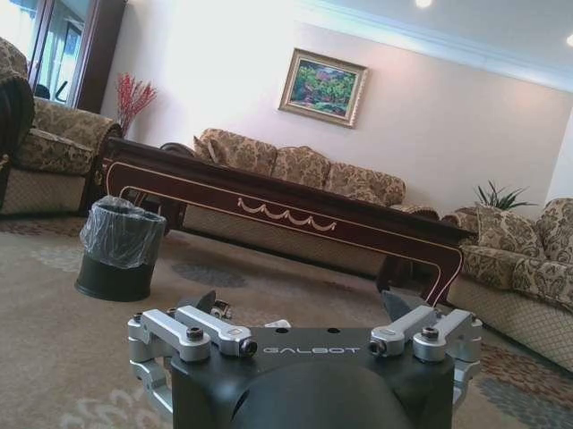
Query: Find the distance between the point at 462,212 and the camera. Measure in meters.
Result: 2.48
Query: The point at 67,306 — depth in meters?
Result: 0.92
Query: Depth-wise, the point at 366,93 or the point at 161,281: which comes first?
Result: point at 161,281
